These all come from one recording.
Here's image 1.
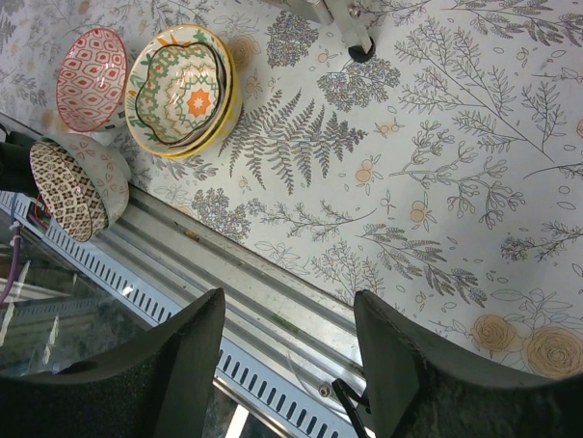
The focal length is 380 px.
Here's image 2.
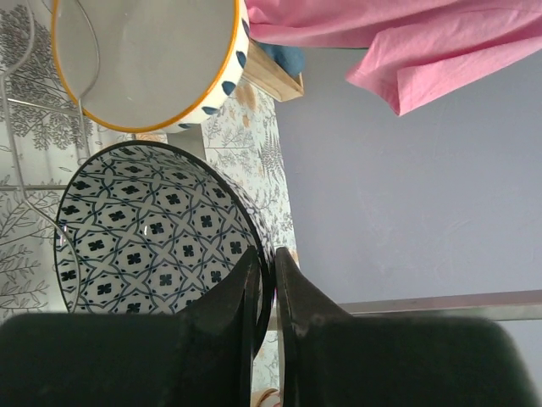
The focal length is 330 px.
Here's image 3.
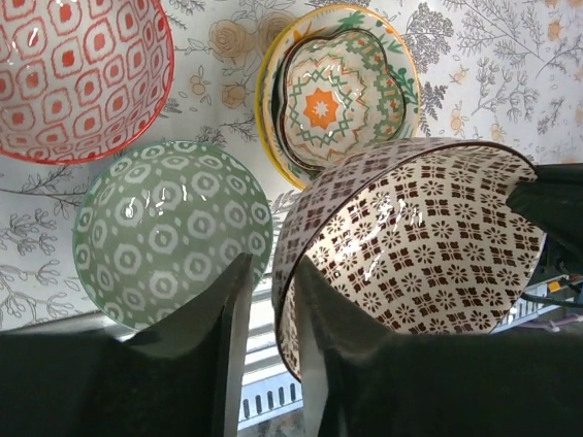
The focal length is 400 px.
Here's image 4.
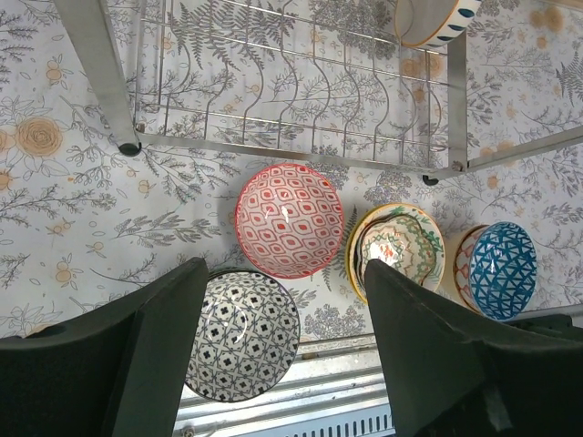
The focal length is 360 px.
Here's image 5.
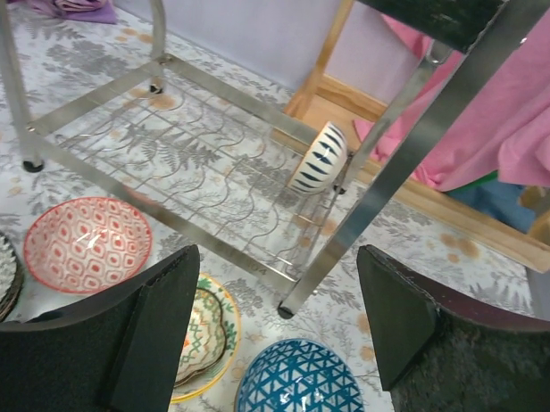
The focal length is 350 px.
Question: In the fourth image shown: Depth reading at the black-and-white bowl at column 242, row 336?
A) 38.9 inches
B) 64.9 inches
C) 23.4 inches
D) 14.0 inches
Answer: D

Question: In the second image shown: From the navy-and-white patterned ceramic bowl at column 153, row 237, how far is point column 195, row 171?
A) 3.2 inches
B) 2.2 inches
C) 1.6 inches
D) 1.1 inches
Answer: B

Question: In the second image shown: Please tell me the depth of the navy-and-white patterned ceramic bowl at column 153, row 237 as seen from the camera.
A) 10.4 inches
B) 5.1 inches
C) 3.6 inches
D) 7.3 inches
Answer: D

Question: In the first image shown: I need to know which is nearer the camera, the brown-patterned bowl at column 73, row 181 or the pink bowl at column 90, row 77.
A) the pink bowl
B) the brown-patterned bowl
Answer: B

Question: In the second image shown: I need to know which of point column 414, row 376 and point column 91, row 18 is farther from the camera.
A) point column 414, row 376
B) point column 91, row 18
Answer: B

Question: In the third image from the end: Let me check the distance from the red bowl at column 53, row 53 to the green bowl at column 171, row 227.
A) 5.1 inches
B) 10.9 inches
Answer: A

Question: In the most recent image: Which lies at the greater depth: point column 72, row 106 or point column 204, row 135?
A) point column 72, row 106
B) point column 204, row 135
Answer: B

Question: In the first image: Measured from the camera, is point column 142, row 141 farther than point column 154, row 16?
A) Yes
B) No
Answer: B

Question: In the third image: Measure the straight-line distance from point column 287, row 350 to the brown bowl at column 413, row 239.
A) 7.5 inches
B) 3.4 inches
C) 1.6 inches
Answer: B

